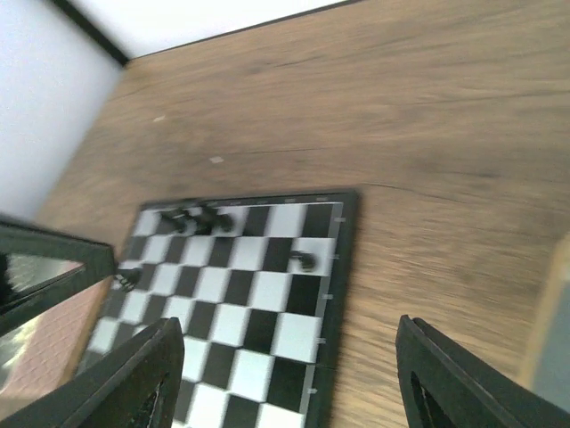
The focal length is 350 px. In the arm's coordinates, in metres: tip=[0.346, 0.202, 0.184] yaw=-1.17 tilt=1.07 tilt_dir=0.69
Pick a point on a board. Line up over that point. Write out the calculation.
Board: pixel (260, 318)
Where the gripper would land: (411, 392)
Gap right in the image ~ -0.104 m
Gap up in the image ~ 0.056 m
Image right, in the arm's axes = (cos(yaw), sin(yaw)) = (cos(-1.17), sin(-1.17)) = (0.390, -0.921)
Image up, in the arm's axes = (-sin(yaw), cos(yaw)) = (0.921, 0.390)
Move = gap right * image right + gap up * image up = -0.104 * (0.390, -0.921) + 0.056 * (0.921, 0.390) = (0.011, 0.118) m
Target = tip + move = (0.346, 0.202) + (0.011, 0.118) = (0.357, 0.320) m
Distance to move = sqrt(0.011**2 + 0.118**2) = 0.119 m
Lined up already (within 0.02 m)? 0.119 >= 0.02, so no
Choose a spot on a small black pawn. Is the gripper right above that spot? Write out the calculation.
Small black pawn: pixel (307, 260)
Where the gripper would land: (411, 392)
Gap right in the image ~ -0.058 m
Gap up in the image ~ 0.094 m
Image right, in the arm's axes = (cos(yaw), sin(yaw)) = (cos(-1.17), sin(-1.17)) = (0.390, -0.921)
Image up, in the arm's axes = (-sin(yaw), cos(yaw)) = (0.921, 0.390)
Move = gap right * image right + gap up * image up = -0.058 * (0.390, -0.921) + 0.094 * (0.921, 0.390) = (0.064, 0.090) m
Target = tip + move = (0.346, 0.202) + (0.064, 0.090) = (0.410, 0.292) m
Distance to move = sqrt(0.064**2 + 0.090**2) = 0.110 m
Lined up (within 0.02 m)? 0.110 >= 0.02, so no
